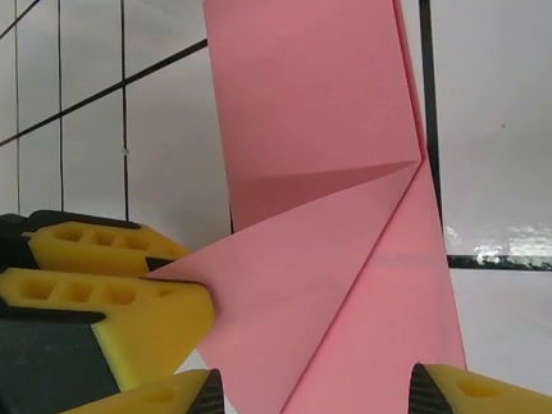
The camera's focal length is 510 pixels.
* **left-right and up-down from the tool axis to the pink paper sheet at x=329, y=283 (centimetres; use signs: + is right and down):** 1, 3
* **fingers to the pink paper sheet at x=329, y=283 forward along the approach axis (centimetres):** 8
